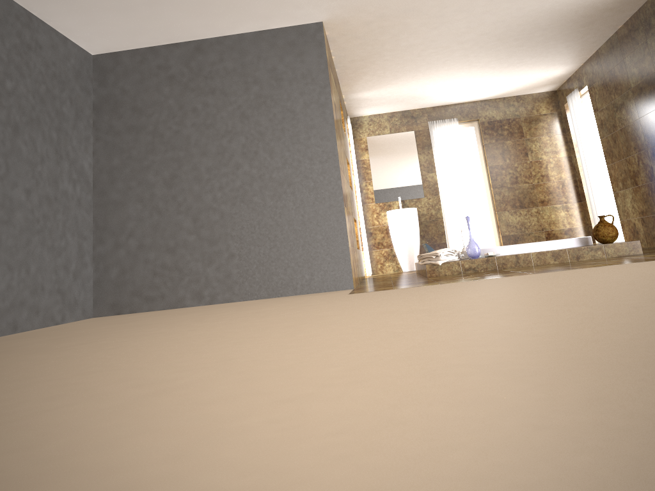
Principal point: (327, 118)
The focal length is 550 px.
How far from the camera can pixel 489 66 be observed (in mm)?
7288

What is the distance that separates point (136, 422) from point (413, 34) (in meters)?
5.32

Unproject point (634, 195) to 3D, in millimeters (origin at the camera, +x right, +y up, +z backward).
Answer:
(3670, -921, -6615)

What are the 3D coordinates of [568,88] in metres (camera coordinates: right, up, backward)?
(3.61, 0.45, -8.28)

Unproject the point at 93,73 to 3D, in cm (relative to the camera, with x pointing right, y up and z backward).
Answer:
(-232, 45, -548)

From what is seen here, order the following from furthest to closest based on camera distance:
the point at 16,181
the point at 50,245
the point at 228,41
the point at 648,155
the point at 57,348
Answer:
the point at 648,155
the point at 228,41
the point at 50,245
the point at 16,181
the point at 57,348

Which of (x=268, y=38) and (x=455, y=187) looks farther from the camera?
(x=455, y=187)

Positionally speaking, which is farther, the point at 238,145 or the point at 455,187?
the point at 455,187

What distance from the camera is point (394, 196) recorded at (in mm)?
8656

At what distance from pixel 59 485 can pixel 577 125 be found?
8.31 metres

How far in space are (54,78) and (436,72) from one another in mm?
4551

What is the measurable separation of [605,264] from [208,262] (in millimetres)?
3210

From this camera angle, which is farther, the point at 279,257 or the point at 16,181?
the point at 279,257

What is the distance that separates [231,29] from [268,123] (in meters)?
0.99

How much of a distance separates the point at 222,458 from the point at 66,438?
349mm

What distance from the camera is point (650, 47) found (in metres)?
5.79

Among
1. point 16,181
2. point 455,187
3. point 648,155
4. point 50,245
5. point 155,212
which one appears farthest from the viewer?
point 455,187

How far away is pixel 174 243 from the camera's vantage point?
4.98 m

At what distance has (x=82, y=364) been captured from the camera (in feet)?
5.95

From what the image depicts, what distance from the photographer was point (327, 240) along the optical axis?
4848 mm

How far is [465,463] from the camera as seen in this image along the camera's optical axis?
60cm

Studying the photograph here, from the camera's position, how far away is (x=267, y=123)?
517 cm

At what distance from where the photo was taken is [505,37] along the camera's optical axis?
6.31 meters
